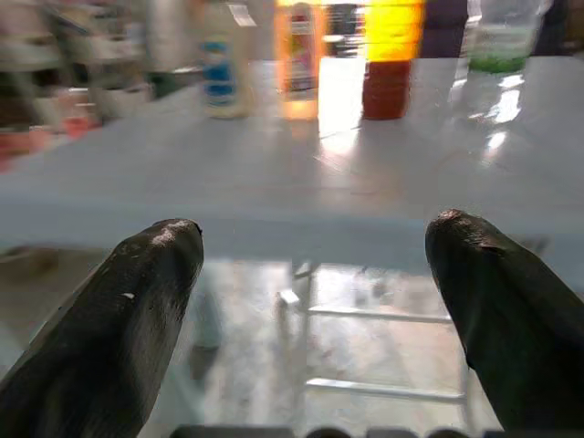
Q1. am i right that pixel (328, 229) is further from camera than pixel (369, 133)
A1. no

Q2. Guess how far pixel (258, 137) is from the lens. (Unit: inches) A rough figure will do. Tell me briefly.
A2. Roughly 15 inches.

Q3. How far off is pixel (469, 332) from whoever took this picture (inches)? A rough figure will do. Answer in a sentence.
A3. That's 3 inches.

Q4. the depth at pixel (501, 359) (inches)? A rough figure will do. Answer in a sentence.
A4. I'd say 3 inches.

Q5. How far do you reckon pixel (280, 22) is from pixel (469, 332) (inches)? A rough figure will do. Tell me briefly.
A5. Approximately 15 inches.

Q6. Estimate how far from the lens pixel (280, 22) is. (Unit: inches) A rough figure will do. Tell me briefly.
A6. About 15 inches from the camera.

